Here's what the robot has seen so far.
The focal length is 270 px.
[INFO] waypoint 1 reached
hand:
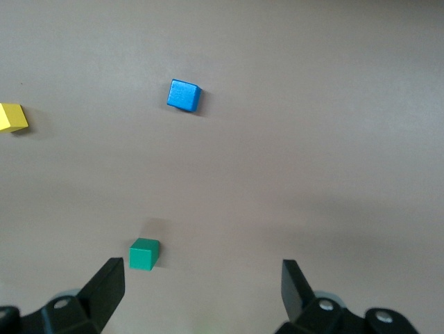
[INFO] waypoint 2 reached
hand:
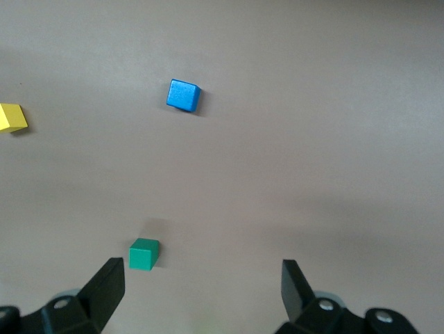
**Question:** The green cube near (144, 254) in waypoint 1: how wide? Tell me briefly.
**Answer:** The width across the green cube near (144, 254) in waypoint 1 works out to 2.5 inches.

